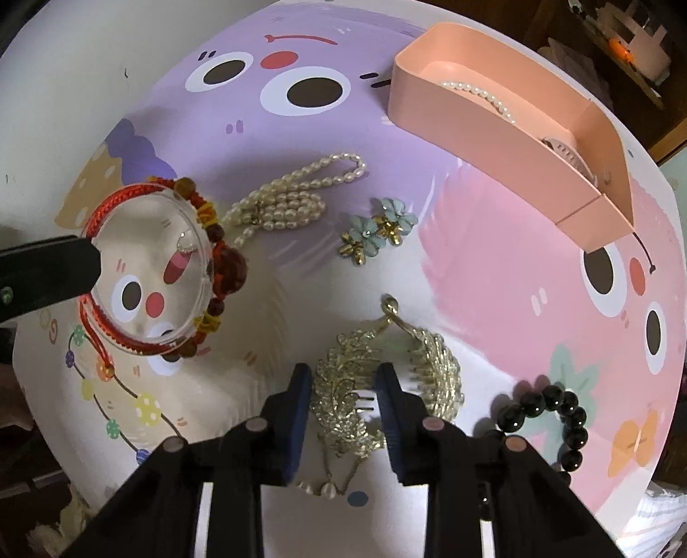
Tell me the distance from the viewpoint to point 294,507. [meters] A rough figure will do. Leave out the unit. 0.11
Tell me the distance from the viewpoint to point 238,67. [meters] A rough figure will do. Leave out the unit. 0.18
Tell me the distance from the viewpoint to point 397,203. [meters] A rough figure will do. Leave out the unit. 0.14
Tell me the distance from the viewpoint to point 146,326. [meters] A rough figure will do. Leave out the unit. 0.13
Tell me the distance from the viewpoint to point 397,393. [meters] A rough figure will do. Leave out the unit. 0.09
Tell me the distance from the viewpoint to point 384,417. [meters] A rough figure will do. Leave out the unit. 0.09
